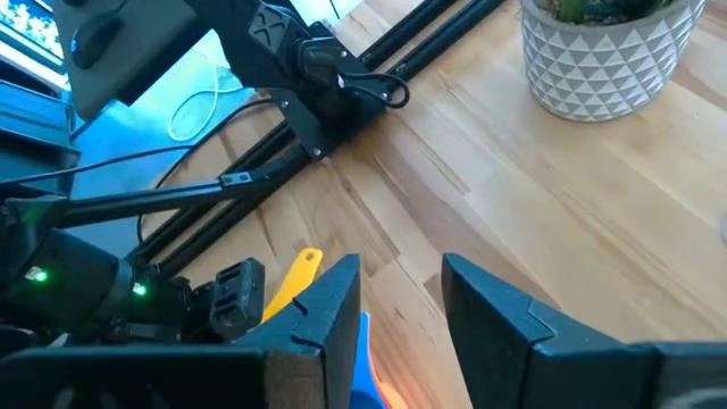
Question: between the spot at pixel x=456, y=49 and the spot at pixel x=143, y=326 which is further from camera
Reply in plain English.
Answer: That's the spot at pixel x=456, y=49.

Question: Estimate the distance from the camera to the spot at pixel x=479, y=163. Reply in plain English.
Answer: Estimated at 39.9 cm.

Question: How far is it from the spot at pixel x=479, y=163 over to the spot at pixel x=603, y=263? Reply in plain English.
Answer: Roughly 15.1 cm in a straight line.

